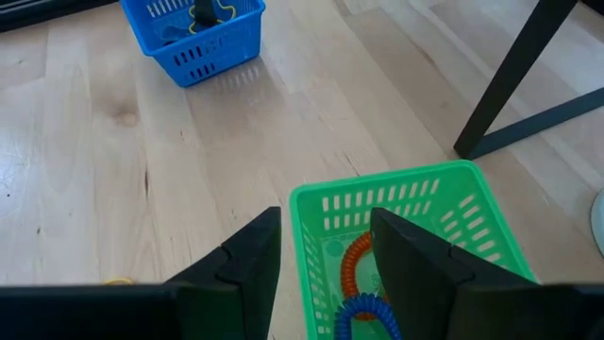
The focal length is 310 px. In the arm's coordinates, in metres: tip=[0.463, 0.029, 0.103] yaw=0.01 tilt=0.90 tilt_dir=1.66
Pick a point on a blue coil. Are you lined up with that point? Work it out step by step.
Blue coil: at (365, 302)
Going straight down, the gripper lands at: (333, 281)
Gap right in the image: about 0.018 m
Gap up in the image: about -0.017 m
Image right, in the arm's axes = (cos(yaw), sin(yaw)) = (cos(0.01), sin(0.01)) = (1.000, 0.010)
Image up, in the arm's axes = (-sin(yaw), cos(yaw)) = (-0.010, 1.000)
Move = gap right * image right + gap up * image up = 0.018 * (1.000, 0.010) + (-0.017) * (-0.010, 1.000) = (0.018, -0.017) m
New position = tip + move = (0.463, 0.029) + (0.018, -0.017) = (0.481, 0.012) m
Distance to move = sqrt(0.018^2 + (-0.017)^2) = 0.025 m
Lined up (within 0.02 m)? 0.025 >= 0.02, so no
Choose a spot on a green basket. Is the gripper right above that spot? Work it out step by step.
Green basket: at (439, 195)
Going straight down, the gripper lands at: (333, 281)
Gap right in the image: about 0.071 m
Gap up in the image: about 0.047 m
Image right, in the arm's axes = (cos(yaw), sin(yaw)) = (cos(0.01), sin(0.01)) = (1.000, 0.010)
Image up, in the arm's axes = (-sin(yaw), cos(yaw)) = (-0.010, 1.000)
Move = gap right * image right + gap up * image up = 0.071 * (1.000, 0.010) + 0.047 * (-0.010, 1.000) = (0.071, 0.048) m
New position = tip + move = (0.463, 0.029) + (0.071, 0.048) = (0.534, 0.077) m
Distance to move = sqrt(0.071^2 + 0.048^2) = 0.086 m
Lined up (within 0.02 m)? 0.086 >= 0.02, so no
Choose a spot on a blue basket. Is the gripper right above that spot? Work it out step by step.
Blue basket: at (202, 53)
Going straight down, the gripper lands at: (333, 281)
Gap right in the image: about -0.109 m
Gap up in the image: about 0.193 m
Image right, in the arm's axes = (cos(yaw), sin(yaw)) = (cos(0.01), sin(0.01)) = (1.000, 0.010)
Image up, in the arm's axes = (-sin(yaw), cos(yaw)) = (-0.010, 1.000)
Move = gap right * image right + gap up * image up = -0.109 * (1.000, 0.010) + 0.193 * (-0.010, 1.000) = (-0.111, 0.192) m
New position = tip + move = (0.463, 0.029) + (-0.111, 0.192) = (0.352, 0.221) m
Distance to move = sqrt((-0.111)^2 + 0.192^2) = 0.222 m
Lined up (within 0.02 m)? 0.222 >= 0.02, so no
